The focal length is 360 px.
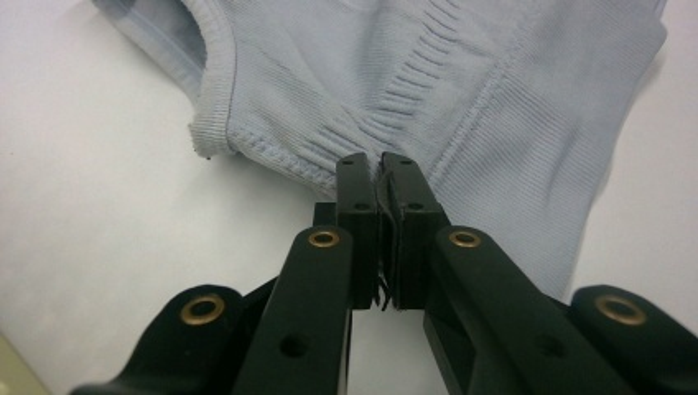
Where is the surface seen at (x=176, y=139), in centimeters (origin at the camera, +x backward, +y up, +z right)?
(-16.8, 2.8, -8.1)

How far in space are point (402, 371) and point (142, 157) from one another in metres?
0.144

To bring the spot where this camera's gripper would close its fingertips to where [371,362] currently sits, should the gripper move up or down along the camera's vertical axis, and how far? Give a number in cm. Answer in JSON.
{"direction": "down", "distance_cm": 5.1}

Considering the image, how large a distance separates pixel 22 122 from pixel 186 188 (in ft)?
0.355

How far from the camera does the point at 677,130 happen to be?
0.143m

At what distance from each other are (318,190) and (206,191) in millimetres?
55

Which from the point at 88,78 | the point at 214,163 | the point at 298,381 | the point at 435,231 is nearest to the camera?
the point at 298,381

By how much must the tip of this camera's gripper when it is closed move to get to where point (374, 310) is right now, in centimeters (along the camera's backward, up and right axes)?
(-1.1, -3.7, -0.1)

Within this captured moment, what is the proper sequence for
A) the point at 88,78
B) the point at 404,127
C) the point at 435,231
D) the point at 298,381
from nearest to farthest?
the point at 298,381, the point at 435,231, the point at 404,127, the point at 88,78

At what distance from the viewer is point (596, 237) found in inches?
4.99

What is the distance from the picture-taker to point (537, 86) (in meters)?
0.154

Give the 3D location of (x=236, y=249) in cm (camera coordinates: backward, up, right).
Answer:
(-13.8, -2.0, -4.4)

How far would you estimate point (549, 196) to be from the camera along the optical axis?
0.134 m

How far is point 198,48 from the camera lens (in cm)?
17.9

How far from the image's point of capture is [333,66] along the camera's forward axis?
0.488ft

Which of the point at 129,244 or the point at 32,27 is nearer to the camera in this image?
the point at 129,244

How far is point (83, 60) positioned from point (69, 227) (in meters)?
0.112

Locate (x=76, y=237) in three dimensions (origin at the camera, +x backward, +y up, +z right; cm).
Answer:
(-14.7, -1.7, -11.3)

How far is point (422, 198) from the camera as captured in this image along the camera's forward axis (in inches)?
3.49

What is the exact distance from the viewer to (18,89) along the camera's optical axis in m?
0.196

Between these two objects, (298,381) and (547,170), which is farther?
(547,170)

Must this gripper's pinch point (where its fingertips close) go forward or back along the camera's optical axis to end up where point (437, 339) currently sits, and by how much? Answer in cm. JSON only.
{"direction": "back", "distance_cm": 3.2}

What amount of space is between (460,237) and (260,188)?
95mm

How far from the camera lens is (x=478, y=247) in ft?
0.242

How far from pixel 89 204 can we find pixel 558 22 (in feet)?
0.747

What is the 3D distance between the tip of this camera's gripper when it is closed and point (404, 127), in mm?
38
